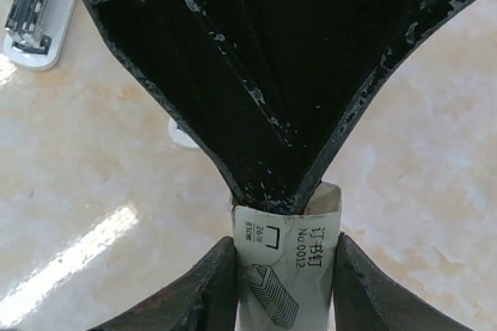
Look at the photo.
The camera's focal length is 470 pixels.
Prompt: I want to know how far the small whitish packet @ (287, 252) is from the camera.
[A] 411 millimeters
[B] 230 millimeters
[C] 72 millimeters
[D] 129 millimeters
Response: [D]

